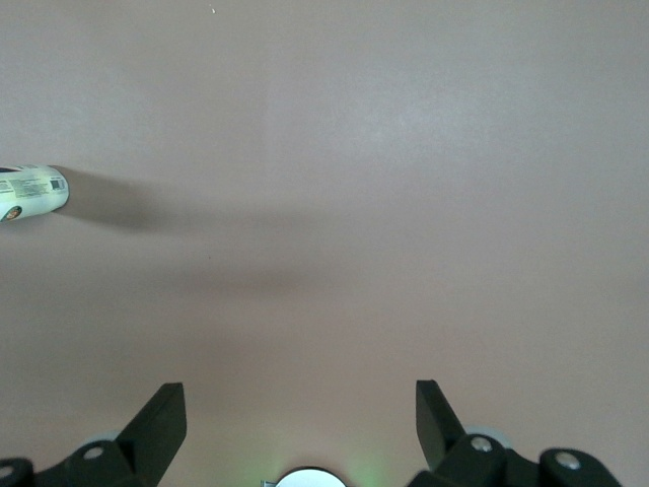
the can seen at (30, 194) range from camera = 533 millimetres.
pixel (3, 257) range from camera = 642 millimetres.
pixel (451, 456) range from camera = 103 millimetres.
